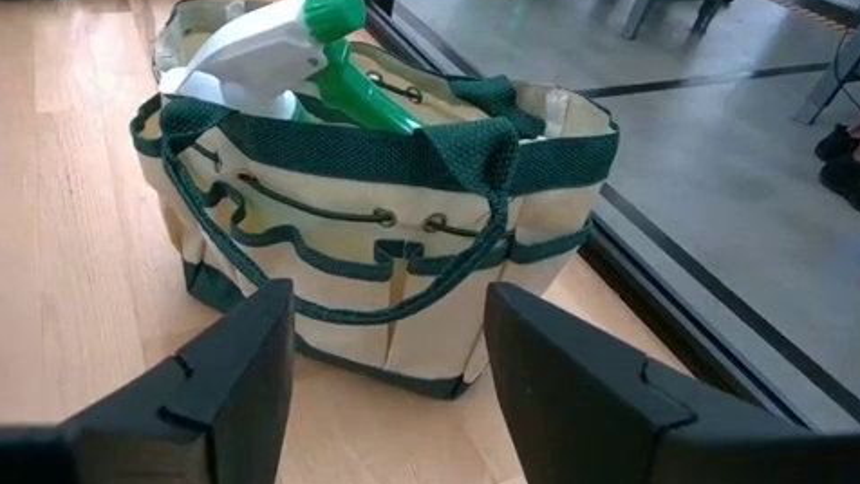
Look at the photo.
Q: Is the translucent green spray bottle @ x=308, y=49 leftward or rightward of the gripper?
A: To grasp the translucent green spray bottle @ x=308, y=49, the jaws have to slide left.
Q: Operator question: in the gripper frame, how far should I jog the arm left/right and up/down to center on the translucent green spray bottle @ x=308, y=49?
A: Aligning the claw with the translucent green spray bottle @ x=308, y=49 in gripper coordinates takes 0.024 m left and 0.037 m up.
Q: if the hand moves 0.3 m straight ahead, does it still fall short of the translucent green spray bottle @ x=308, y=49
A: No
